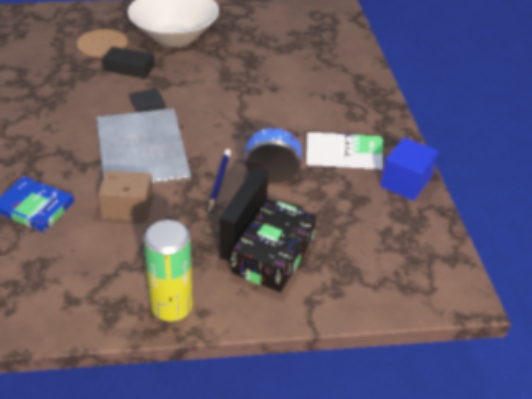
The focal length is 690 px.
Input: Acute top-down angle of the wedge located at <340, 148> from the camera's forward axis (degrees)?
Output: ~90 deg.
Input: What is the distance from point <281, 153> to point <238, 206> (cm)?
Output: ~14.3 cm.
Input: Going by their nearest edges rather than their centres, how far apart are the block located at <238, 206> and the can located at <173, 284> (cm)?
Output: ~7.7 cm.
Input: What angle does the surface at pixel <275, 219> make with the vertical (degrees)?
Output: ~90 deg.
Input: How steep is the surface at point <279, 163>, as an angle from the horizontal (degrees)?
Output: ~90 deg.
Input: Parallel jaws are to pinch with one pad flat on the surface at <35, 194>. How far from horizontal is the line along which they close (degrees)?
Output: ~90 deg.
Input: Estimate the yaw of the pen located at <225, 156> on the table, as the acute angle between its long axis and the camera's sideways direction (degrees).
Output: ~81 deg.
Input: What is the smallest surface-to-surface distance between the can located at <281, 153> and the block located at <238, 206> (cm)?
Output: ~5.0 cm.
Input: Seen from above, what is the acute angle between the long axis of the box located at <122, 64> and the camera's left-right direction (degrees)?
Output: ~16 deg.
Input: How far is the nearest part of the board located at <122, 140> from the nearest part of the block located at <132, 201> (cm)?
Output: ~0.8 cm.
